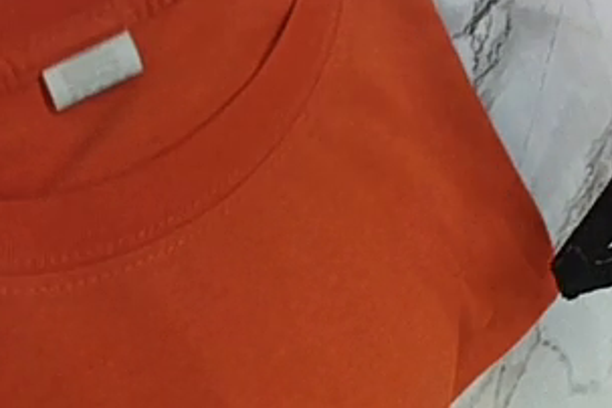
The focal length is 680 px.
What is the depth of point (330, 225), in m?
0.195
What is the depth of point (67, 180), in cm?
16.6
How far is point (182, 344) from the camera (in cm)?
16.3
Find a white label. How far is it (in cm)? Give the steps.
Pixel: (93, 69)
Opposite edges: (46, 94), (139, 49)
Size in pixels = √((139 - 46)² + (94 - 49)²) = 103 px
True size ≈ 2.7 cm
Distance from the camera = focal length × true size / size in pixels = 680 × 2.7 / 103 = 17.8 cm
